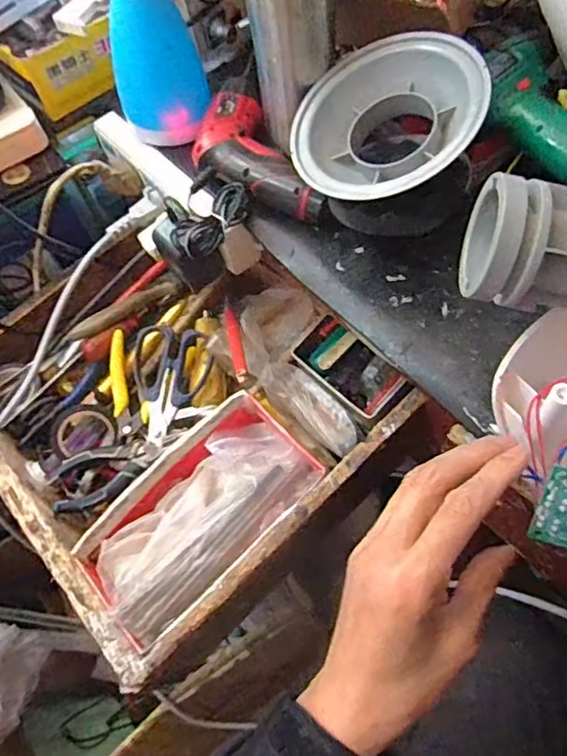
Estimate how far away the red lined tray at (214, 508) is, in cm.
52.3
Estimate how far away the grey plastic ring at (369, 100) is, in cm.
45.7
